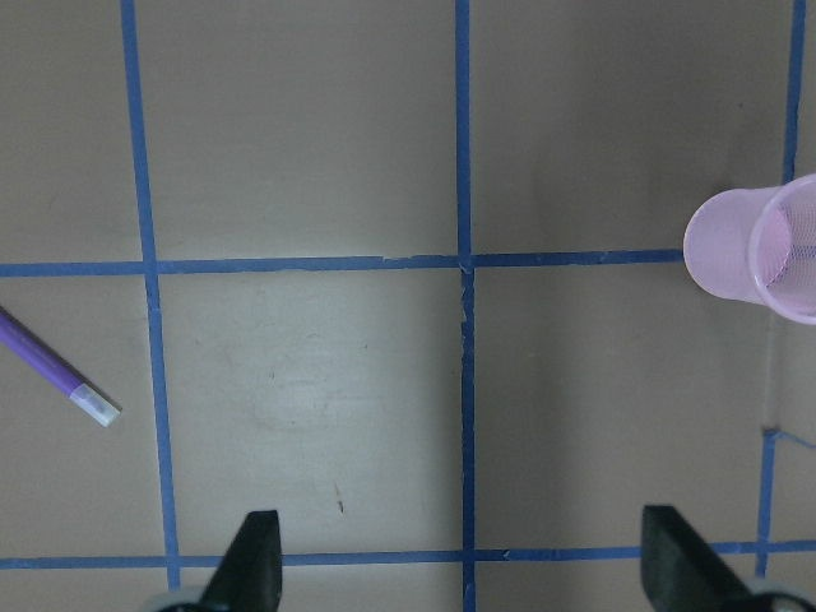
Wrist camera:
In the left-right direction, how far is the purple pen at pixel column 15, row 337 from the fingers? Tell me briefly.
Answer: Estimate: 31.6 centimeters left.
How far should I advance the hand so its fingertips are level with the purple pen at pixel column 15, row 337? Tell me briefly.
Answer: 28.9 centimeters along the approach axis.
